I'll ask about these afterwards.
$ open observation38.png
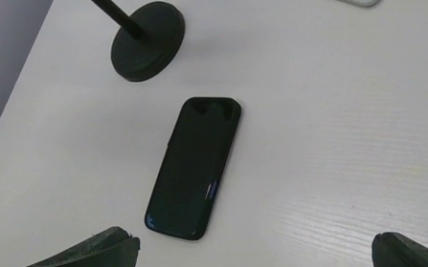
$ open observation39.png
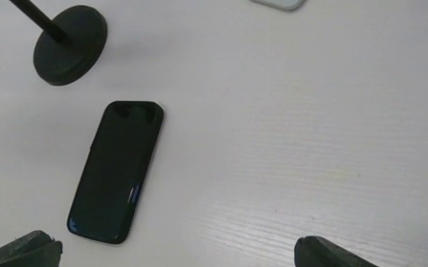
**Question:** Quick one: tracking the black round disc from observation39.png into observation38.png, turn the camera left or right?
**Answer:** right

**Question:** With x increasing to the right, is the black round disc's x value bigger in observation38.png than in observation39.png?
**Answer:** yes

